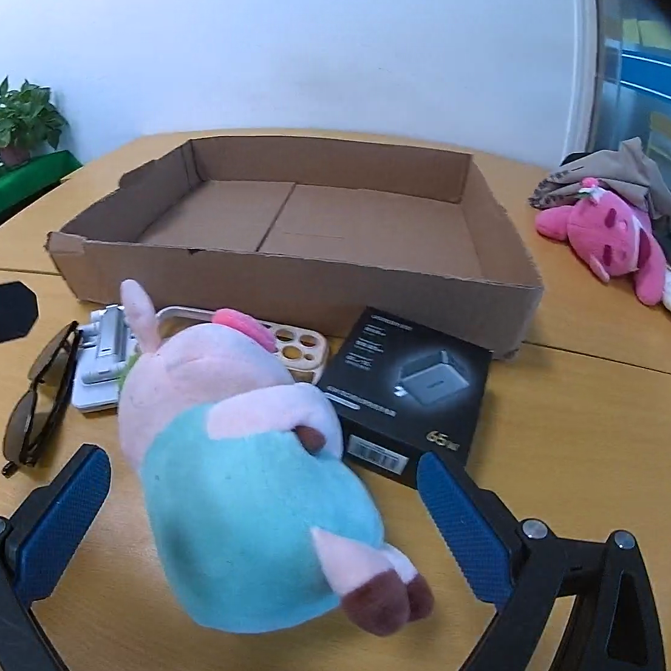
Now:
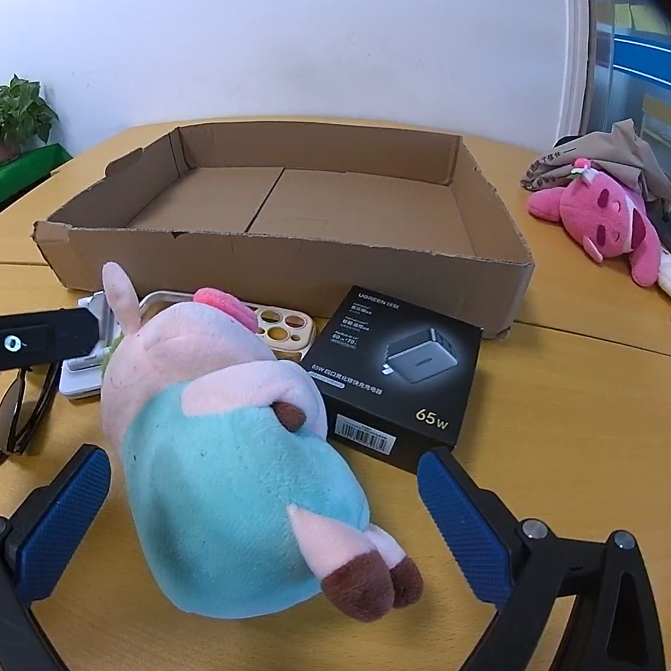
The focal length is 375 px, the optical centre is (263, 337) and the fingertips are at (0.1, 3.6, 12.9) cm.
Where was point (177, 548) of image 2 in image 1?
[202, 567]
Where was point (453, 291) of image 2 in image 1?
[463, 313]
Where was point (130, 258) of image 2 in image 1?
[145, 274]
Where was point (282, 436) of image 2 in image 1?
[305, 460]
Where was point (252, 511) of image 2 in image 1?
[277, 533]
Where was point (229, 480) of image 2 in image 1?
[256, 503]
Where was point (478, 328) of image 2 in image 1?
[488, 350]
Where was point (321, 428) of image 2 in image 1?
[338, 449]
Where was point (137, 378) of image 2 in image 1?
[159, 398]
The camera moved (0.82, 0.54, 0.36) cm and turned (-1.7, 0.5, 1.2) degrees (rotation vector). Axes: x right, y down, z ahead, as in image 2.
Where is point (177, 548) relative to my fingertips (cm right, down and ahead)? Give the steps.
Same point in image 1: (202, 567)
Lens distortion: too large to triangulate
Depth: about 11.2 cm
Right of the camera: about -2.9 cm
Down from the camera: about 7.2 cm
From the fingertips = (right, down, depth) - fingertips = (-2.9, 7.2, 11.2) - (0.1, 3.6, 12.9) = (-3.0, 3.6, -1.7) cm
Between the fingers? no
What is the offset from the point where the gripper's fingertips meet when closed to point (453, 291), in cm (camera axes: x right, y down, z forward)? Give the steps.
Same point in image 1: (463, 313)
Lens distortion: too large to triangulate
Depth: about 23.9 cm
Right of the camera: about 13.4 cm
Down from the camera: about -3.3 cm
From the fingertips = (right, down, depth) - fingertips = (13.4, -3.3, 23.9) - (0.1, 3.6, 12.9) = (13.3, -6.9, 11.0) cm
Between the fingers? no
